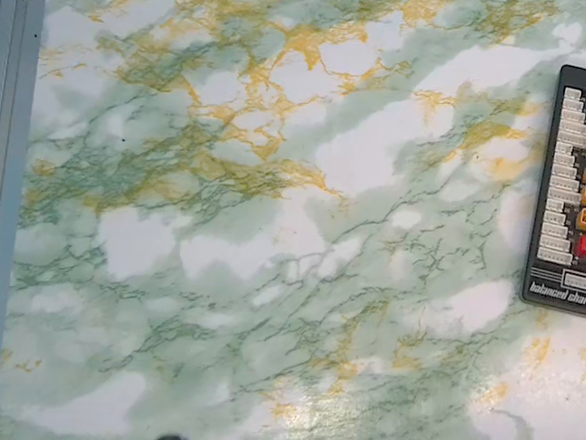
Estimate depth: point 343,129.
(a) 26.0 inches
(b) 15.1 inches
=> b
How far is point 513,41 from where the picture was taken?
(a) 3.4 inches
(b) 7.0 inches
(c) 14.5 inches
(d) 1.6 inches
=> c
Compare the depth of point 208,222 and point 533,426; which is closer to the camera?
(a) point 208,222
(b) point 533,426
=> b
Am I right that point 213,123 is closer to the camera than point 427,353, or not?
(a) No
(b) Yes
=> a
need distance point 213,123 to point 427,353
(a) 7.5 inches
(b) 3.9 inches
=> a
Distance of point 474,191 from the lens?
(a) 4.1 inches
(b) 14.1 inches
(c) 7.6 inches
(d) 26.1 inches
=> b
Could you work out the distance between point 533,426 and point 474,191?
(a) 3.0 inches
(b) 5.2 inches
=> b
